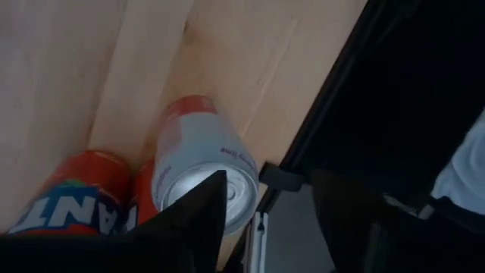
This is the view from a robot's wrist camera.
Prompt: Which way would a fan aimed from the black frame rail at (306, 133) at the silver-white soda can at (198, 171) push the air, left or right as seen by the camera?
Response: left

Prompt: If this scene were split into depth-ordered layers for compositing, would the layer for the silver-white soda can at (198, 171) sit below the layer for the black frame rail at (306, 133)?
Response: no

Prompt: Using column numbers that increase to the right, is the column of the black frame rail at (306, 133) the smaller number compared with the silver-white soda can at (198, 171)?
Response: no

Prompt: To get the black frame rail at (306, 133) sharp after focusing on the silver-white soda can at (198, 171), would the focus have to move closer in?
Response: no

